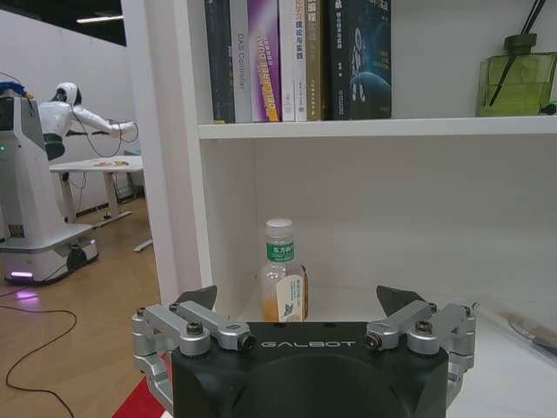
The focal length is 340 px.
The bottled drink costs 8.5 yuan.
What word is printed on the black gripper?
GALBOT
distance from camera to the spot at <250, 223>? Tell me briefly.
It's about 68.0 centimeters away.
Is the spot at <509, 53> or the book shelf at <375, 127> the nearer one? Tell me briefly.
Should be the book shelf at <375, 127>.
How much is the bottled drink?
The bottled drink costs 8.5 yuan.
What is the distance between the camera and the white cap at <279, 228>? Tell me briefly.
That's 49.2 centimeters.
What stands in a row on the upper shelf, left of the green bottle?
Books
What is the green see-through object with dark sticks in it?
A reed diffuser bottle
